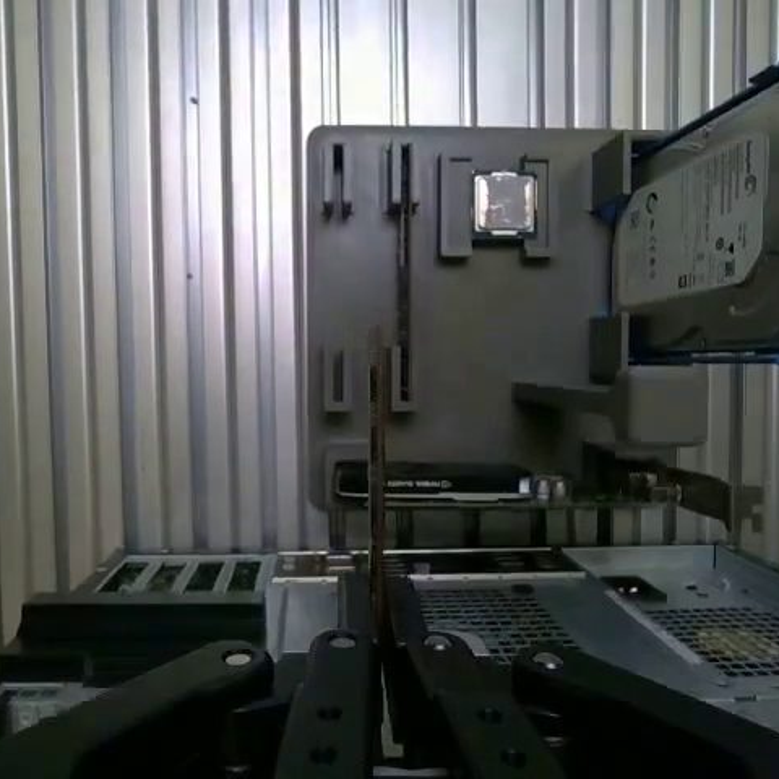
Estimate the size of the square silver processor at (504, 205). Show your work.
Actual size ≈ 3.4 cm
Opposite edges: (504, 172), (504, 236)
Apparent size = 236 − 172 = 64 px
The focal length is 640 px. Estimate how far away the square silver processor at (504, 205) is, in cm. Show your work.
Distance from the camera = focal length × actual size ÷ apparent size = 640 × 3.4 ÷ 64 = 34.0 cm
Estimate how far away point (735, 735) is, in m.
0.08
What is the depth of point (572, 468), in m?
0.36
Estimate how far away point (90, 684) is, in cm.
21.3
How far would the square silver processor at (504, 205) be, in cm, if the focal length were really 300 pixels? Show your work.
Distance from the camera = focal length × actual size ÷ apparent size = 300 × 3.4 ÷ 64 = 15.9 cm
